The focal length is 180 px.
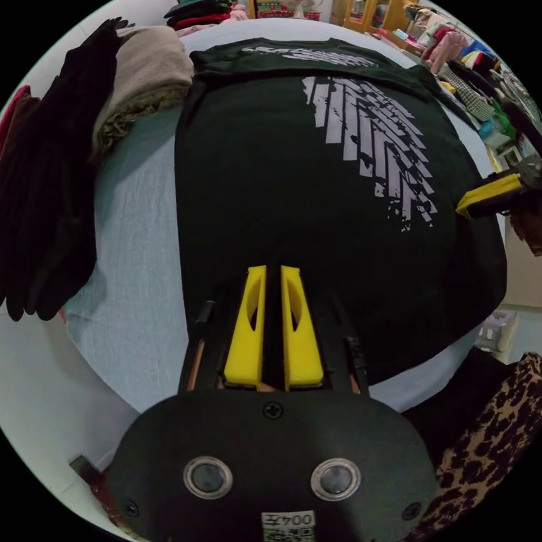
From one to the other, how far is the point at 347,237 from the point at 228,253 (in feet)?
0.395

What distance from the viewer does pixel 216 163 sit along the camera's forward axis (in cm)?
17.7

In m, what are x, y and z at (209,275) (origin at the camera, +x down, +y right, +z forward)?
(0.005, -0.062, 0.172)

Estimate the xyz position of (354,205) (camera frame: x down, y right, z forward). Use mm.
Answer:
(-70, 89, 169)

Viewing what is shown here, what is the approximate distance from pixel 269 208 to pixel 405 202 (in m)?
0.166

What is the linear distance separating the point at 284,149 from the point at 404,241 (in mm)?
172

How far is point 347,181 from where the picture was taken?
170 mm

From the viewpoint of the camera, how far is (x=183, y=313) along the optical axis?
173mm

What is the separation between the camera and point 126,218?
0.183 metres

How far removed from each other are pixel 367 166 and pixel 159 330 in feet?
1.018

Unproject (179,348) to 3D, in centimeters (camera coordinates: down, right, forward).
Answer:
(8.7, -10.3, 17.2)

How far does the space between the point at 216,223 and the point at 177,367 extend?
171mm

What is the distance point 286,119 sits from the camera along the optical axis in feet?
0.578

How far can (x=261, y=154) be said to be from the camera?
0.175 m

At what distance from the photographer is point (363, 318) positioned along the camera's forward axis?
6.45 inches

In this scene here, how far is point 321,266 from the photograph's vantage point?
0.551ft

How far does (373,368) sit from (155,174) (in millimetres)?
360

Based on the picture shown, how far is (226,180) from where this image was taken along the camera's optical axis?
176mm
